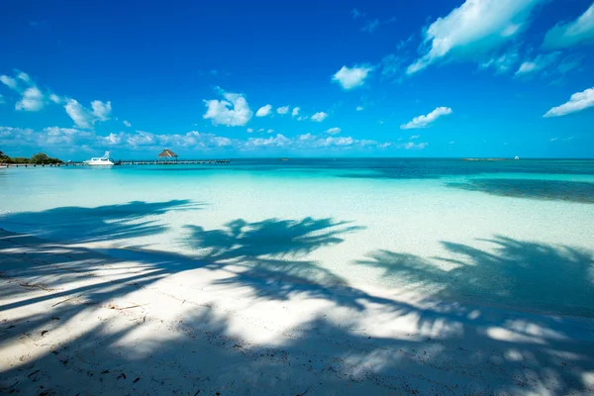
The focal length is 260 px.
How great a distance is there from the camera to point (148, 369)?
8.56 ft

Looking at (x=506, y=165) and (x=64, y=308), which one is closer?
(x=64, y=308)

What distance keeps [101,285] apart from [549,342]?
6.76 m

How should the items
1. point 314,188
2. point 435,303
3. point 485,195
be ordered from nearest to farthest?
point 435,303 < point 485,195 < point 314,188

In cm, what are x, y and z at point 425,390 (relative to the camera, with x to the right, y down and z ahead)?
(124, 186, 248)

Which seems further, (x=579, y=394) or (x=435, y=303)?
(x=435, y=303)

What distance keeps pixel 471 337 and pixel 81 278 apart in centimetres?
640

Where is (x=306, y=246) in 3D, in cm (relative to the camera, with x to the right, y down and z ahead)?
(28, 145, 777)

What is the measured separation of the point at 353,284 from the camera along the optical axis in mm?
5242

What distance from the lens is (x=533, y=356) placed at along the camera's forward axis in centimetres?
301

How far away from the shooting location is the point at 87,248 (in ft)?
22.6

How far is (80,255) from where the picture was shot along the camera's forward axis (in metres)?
6.19

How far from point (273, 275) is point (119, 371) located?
10.9 ft

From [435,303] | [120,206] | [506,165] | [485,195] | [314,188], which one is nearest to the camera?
[435,303]

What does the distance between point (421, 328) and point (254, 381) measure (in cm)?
238

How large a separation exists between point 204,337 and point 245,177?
32.5 m

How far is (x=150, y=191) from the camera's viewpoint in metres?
20.0

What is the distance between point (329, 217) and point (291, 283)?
649 cm

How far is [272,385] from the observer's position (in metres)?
2.48

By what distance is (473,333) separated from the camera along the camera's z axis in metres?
3.49

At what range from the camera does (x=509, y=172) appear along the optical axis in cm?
4247

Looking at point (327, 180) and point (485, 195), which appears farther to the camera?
point (327, 180)

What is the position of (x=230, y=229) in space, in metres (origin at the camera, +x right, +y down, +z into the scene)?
(-2.46, 1.15, 9.48)
